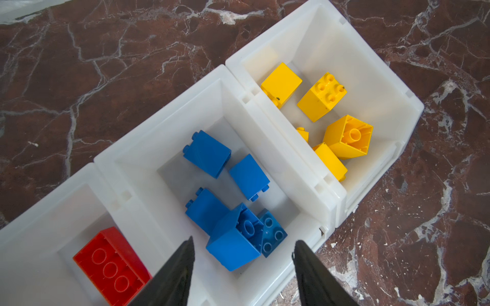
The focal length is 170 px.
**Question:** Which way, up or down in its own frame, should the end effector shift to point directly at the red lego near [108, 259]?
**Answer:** You'd move down.

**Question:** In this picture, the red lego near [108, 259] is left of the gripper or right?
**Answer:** Left!

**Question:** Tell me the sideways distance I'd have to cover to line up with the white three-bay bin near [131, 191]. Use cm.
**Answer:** It comes to 8 centimetres to the left.

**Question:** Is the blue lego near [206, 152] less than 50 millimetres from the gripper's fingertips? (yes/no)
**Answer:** No

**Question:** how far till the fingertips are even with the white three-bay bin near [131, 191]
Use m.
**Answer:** 0.04 metres or so.

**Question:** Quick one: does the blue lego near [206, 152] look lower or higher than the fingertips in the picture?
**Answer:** The blue lego near [206, 152] is higher in the picture.

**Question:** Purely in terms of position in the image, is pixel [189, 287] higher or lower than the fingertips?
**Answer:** In the image, pixel [189, 287] appears lower than the fingertips.

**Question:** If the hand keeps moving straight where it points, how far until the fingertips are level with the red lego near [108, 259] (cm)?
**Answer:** That'd be 4 centimetres.

